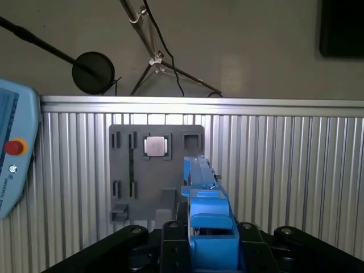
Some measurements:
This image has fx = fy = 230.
How far away from the viewer does the teach pendant at pixel [14, 160] sit? Use inches.
18.3 in
Depth-wise, which is further back, the disk at pixel [200, 177] or the grey fixture plate at pixel [171, 171]?
the grey fixture plate
Depth to point [222, 86], please. Use inches.
50.2 in
Length of the straight line joining the grey fixture plate at pixel [171, 171] and the small square chip at pixel [156, 145]? Use inches.
2.6 in
Checking: how far is point [16, 37] from my camera right now? Use inches.
48.8 in
How far is the table at pixel [284, 171] located from point [206, 129]? Use inches.
7.9 in
Which of point [99, 213] and point [93, 92] is at the front, depth-wise?
point [99, 213]
Judging from the image, how far is the disk at pixel [200, 177] from point [16, 37]? Use inches.
60.9 in
